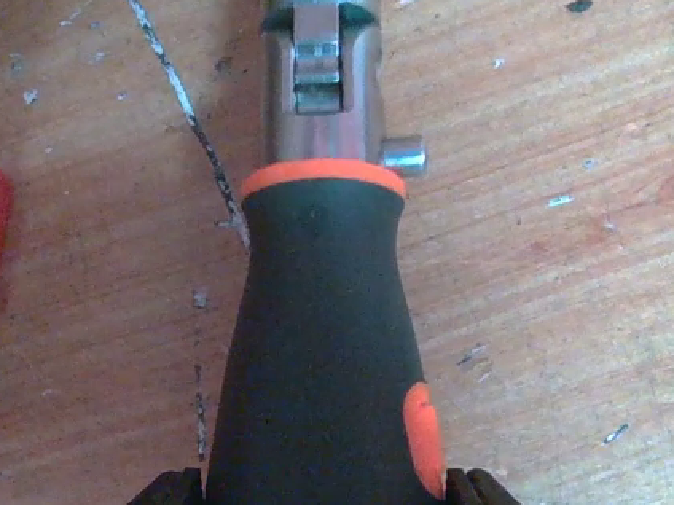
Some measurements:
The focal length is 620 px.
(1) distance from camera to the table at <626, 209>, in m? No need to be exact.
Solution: 0.12 m.
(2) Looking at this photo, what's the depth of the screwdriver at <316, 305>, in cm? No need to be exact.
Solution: 9 cm.
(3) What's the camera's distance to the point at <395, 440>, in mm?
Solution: 81 mm.
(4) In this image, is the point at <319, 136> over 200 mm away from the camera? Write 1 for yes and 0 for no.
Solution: 0
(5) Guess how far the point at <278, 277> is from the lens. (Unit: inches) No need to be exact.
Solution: 4 in.
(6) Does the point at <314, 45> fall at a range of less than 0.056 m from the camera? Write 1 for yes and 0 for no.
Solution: 0
